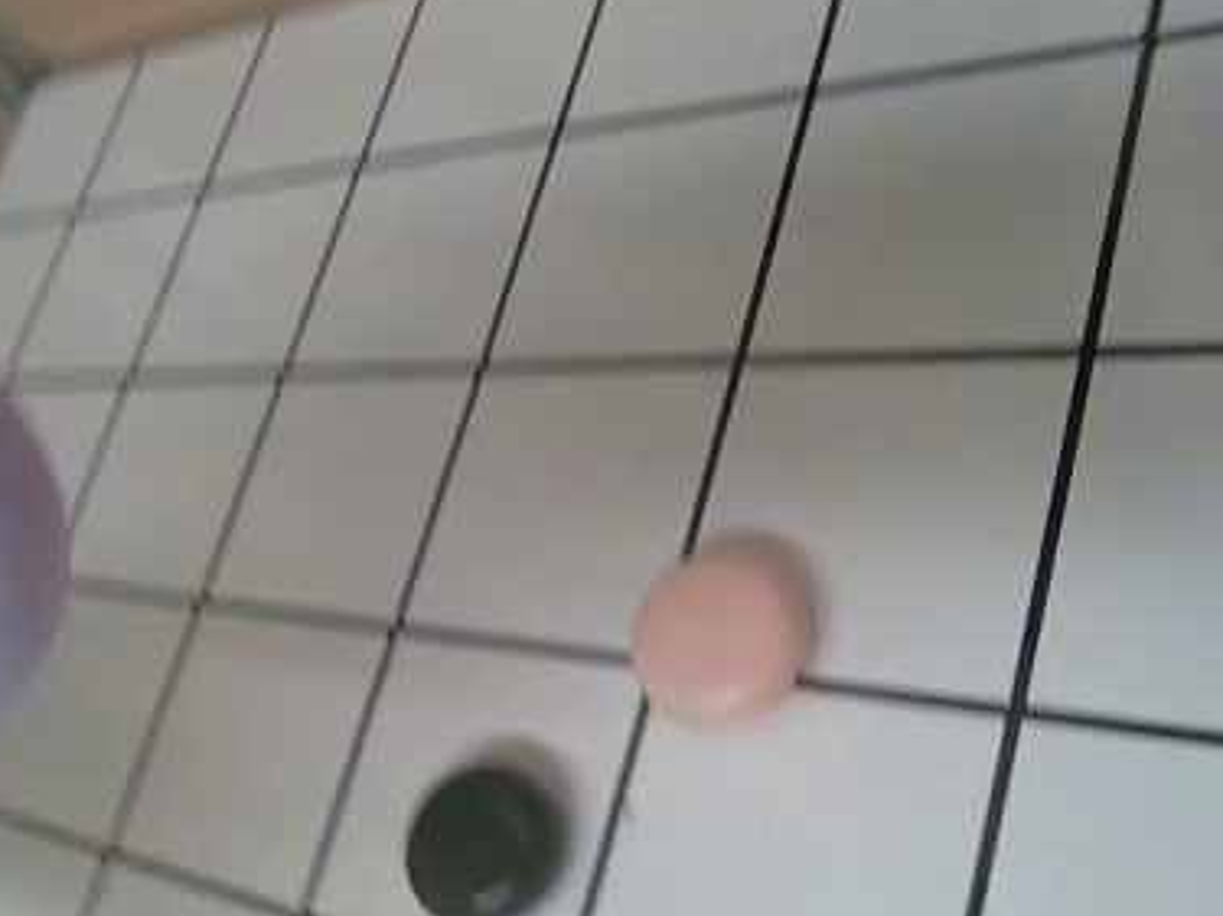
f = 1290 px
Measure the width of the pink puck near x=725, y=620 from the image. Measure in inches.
1.9 in
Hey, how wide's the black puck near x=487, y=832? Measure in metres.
0.048 m
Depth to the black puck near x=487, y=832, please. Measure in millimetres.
367 mm
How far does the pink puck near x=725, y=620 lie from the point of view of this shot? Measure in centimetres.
34.7 cm
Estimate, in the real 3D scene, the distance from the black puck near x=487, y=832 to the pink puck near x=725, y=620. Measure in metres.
0.090 m
